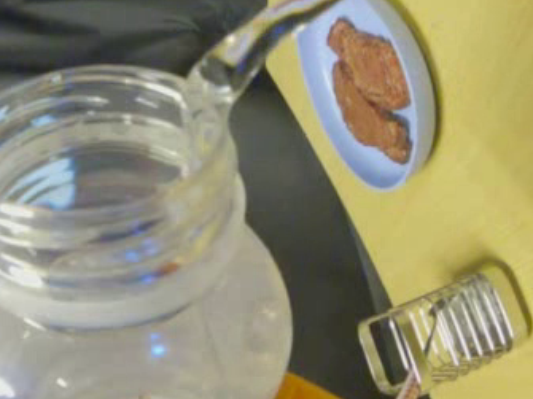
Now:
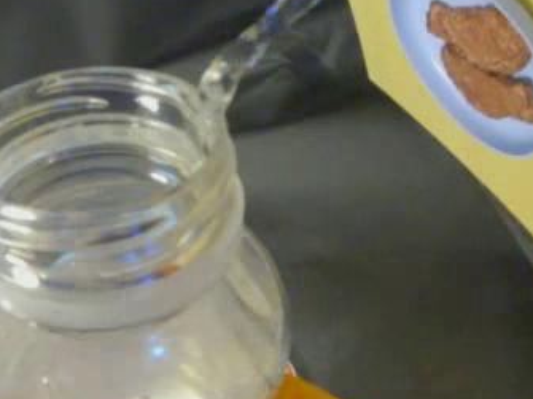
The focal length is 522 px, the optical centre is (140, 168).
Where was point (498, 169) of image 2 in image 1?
[355, 191]
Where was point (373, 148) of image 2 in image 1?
[243, 131]
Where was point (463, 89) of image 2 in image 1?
[342, 108]
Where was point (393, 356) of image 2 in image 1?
hidden
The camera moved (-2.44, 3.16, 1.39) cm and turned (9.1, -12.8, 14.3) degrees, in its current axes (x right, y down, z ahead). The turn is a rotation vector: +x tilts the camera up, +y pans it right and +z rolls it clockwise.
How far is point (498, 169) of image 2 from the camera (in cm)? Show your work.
In image 1: (355, 191)
Lens distortion: too large to triangulate
Depth ~ 48.2 cm
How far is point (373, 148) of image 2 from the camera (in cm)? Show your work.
In image 1: (243, 131)
Lens distortion: too large to triangulate
Depth ~ 71.6 cm
